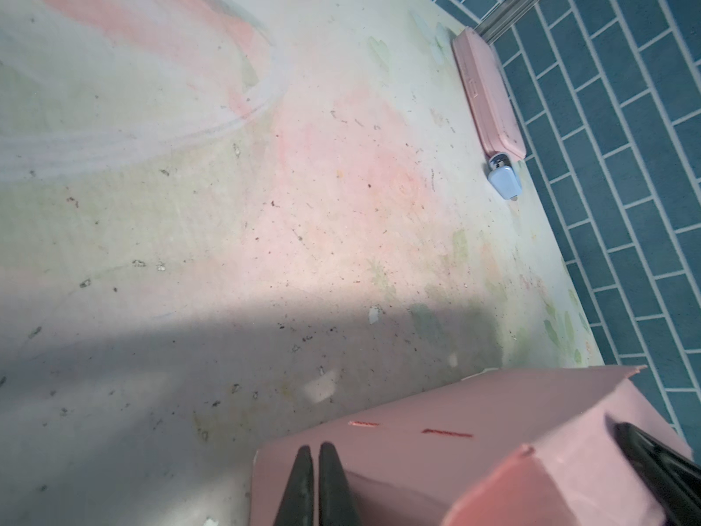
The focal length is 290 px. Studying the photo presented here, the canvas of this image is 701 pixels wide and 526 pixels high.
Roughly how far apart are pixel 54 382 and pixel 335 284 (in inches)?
5.79

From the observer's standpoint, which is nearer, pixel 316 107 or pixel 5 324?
pixel 5 324

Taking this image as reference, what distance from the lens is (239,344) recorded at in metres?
0.14

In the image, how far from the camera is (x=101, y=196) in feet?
0.40

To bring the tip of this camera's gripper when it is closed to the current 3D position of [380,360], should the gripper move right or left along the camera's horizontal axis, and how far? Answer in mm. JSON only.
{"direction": "right", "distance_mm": 32}

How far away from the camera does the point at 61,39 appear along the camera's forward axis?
0.13 metres

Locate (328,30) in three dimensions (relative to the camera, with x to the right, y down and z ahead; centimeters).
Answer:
(-2.3, -20.3, 29.5)

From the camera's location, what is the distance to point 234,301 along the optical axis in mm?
148

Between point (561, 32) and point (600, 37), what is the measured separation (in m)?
0.06

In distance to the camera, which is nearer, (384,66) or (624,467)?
(624,467)

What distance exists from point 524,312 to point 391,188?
0.837 feet

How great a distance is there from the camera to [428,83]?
0.42 meters

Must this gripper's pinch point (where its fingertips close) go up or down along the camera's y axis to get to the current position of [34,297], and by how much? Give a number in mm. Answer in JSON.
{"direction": "up", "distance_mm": 47}

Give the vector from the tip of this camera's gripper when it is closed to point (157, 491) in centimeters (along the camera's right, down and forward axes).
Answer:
(-6.4, 2.6, 1.3)

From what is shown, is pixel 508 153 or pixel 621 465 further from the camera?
pixel 508 153

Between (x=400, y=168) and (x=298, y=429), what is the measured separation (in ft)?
0.79

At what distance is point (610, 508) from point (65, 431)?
7.57 inches

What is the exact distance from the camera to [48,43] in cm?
12.8

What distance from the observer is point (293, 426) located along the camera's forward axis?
148mm

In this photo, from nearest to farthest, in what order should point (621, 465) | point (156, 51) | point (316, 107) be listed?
point (621, 465), point (156, 51), point (316, 107)

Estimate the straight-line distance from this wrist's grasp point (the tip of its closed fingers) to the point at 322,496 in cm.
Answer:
2.3

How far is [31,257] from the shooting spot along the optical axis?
0.10m

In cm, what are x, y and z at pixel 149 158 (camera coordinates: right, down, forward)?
(-10.2, -4.9, 14.2)

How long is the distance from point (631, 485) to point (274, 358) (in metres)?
0.16

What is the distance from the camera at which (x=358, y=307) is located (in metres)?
0.21

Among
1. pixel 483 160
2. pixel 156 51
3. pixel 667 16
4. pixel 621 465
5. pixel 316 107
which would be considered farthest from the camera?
pixel 667 16

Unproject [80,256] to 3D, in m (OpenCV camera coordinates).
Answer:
(-0.112, -0.003, 0.110)
